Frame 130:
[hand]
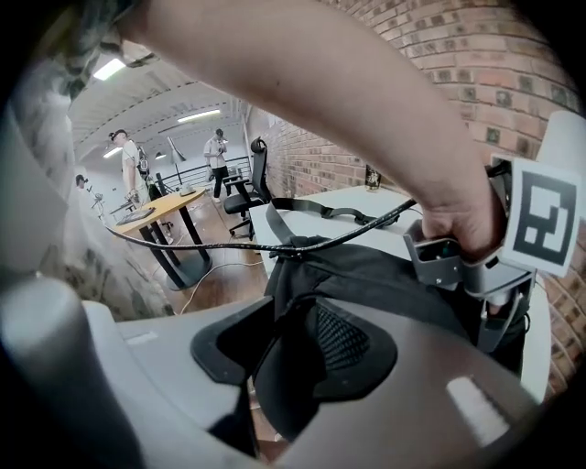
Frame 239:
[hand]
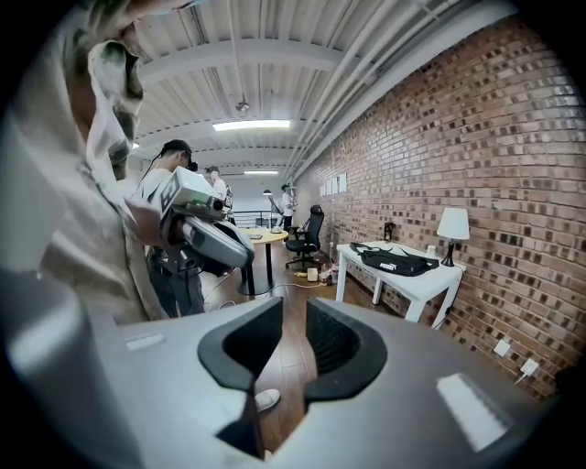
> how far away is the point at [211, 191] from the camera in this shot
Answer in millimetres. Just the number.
212
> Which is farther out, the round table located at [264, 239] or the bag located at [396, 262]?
round table
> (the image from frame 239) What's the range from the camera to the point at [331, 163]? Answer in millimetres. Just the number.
2555
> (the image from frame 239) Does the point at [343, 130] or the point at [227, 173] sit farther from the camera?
point at [227, 173]
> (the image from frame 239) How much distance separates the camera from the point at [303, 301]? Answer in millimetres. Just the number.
1513
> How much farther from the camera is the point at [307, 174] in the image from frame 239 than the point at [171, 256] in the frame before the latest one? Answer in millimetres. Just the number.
3255
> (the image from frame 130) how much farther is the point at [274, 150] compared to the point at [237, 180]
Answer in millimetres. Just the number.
848
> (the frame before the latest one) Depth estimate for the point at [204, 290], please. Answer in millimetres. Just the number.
1045
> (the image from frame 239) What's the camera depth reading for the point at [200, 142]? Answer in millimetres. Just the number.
3287
